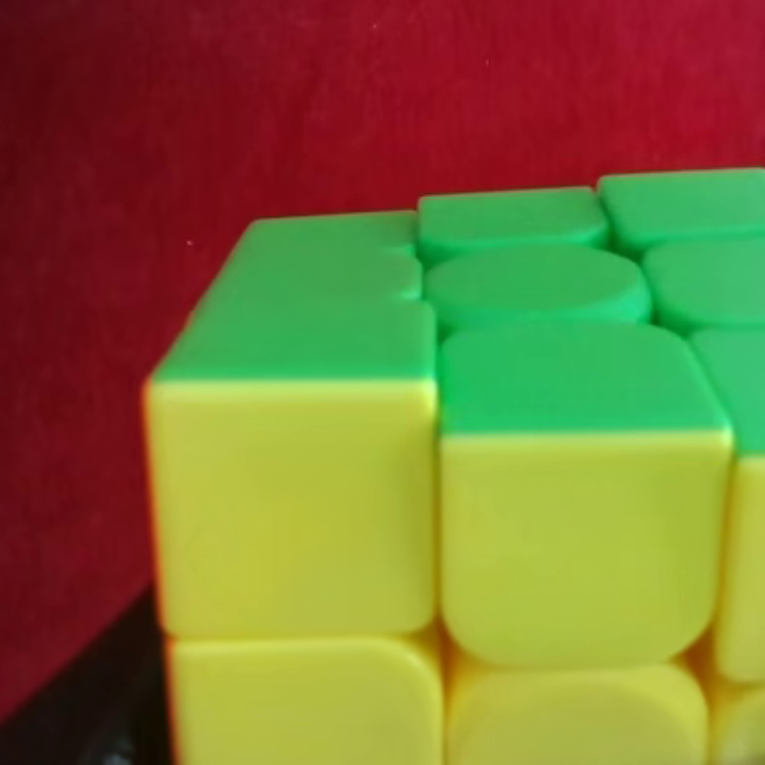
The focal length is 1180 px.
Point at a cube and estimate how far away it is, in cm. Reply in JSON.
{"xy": [586, 438], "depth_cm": 7.0}
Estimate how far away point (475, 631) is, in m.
0.07
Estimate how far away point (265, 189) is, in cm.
39.5
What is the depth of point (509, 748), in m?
0.08
